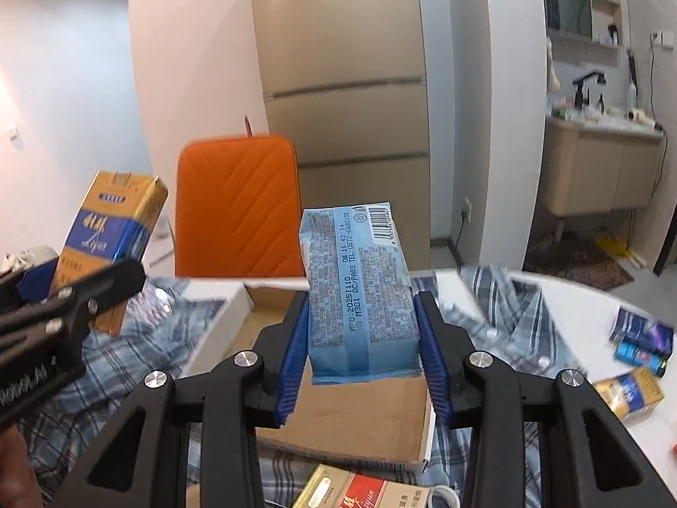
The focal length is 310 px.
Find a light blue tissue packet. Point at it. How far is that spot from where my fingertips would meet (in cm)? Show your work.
Where the fingertips would meet: at (365, 304), depth ≈ 12.9 cm
Light blue tissue packet: at (364, 336), depth ≈ 10.4 cm
Forward = object depth - fingertip depth = 10.4 - 12.9 = -2.5 cm
Right of the fingertips ≈ -0.1 cm
Down from the fingertips ≈ 0.5 cm
Straight-line distance = sqrt(forward^2 + right^2 + down^2) = sqrt((-2.5)^2 + (-0.1)^2 + 0.5^2) = 2.6 cm
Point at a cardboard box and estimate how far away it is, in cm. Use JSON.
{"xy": [378, 423], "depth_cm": 24.4}
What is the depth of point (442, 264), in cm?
163.2
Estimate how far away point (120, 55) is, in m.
2.102
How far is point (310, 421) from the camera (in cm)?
24.7
